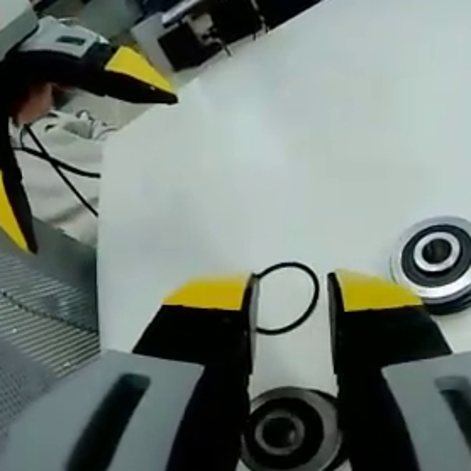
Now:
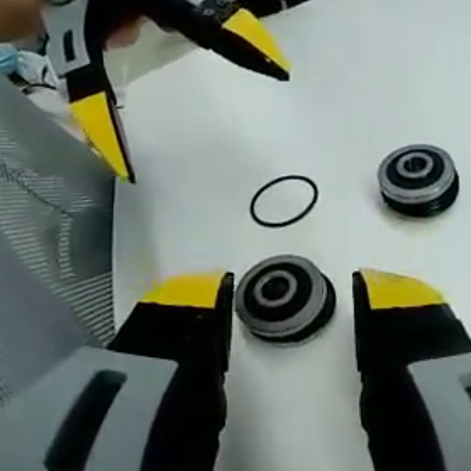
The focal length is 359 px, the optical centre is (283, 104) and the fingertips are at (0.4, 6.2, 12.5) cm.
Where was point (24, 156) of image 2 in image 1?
out of view
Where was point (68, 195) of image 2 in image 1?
[47, 291]
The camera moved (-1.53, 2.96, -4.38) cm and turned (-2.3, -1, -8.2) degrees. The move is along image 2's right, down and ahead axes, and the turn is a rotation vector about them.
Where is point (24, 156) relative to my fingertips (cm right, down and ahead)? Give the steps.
Same point in image 1: out of view, so can't triangulate
Estimated depth ≈ 23.3 cm
Right of the camera ≈ -20.9 cm
Down from the camera ≈ 4.2 cm
From the fingertips = (right, down, depth) - fingertips = (-20.9, 4.2, 23.3) - (0.4, 6.2, 12.5) = (-21.3, -2.0, 10.8) cm
If I closed now, would that point be between the fingertips? no
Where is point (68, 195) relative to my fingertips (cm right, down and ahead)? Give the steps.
Same point in image 1: (47, 291)
Lens distortion: too large to triangulate
Estimated depth ≈ 25.0 cm
Right of the camera ≈ -17.6 cm
Down from the camera ≈ 7.5 cm
From the fingertips = (right, down, depth) - fingertips = (-17.6, 7.5, 25.0) - (0.4, 6.2, 12.5) = (-18.0, 1.3, 12.5) cm
If I closed now, would that point be between the fingertips? no
